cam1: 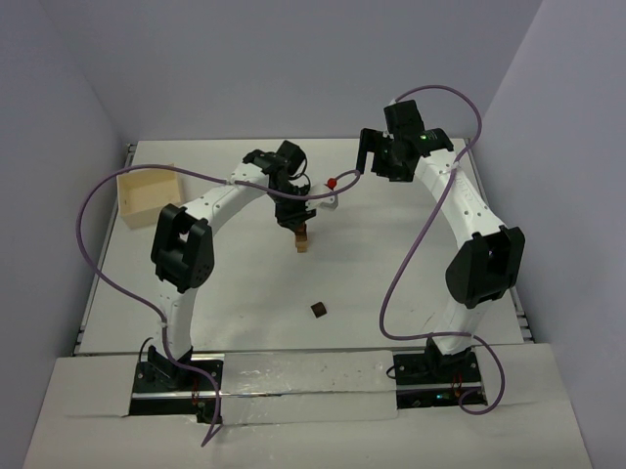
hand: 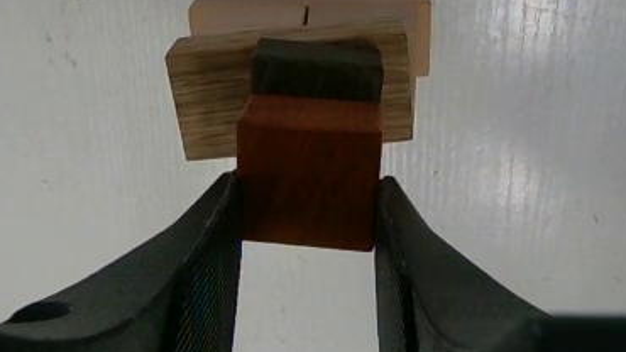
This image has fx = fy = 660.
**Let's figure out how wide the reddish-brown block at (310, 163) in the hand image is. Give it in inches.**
1.2 inches

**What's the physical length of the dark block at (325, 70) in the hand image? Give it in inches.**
1.2 inches

